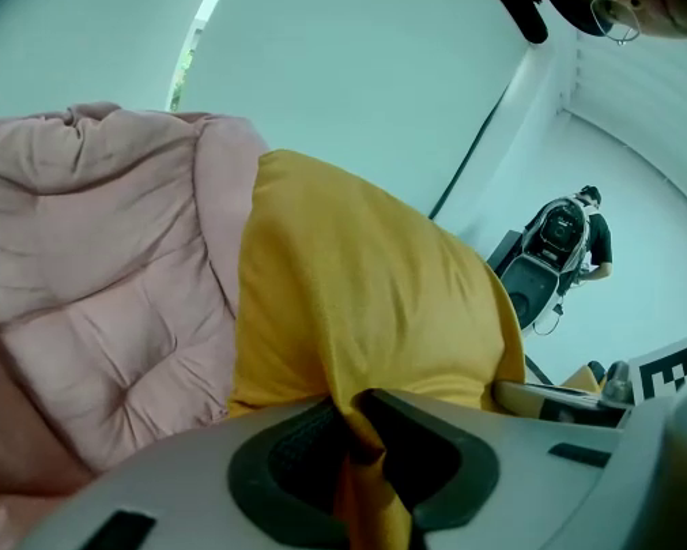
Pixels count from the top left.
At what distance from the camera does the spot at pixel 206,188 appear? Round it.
0.31 meters
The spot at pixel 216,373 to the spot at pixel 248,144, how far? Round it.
0.42 meters
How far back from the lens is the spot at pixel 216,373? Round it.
0.29 meters
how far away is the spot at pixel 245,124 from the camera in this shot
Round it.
0.35 meters
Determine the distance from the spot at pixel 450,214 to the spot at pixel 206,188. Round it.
1.72 meters
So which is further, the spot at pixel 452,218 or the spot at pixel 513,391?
the spot at pixel 452,218
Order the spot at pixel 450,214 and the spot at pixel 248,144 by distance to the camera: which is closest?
the spot at pixel 248,144
